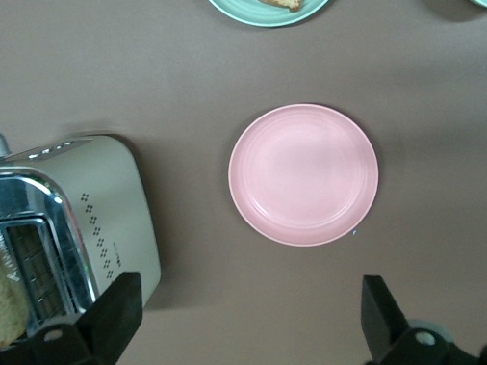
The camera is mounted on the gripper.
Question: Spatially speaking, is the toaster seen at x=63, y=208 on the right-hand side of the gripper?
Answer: Nope.

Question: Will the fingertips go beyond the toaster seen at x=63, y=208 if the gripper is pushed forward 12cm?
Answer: Nope.

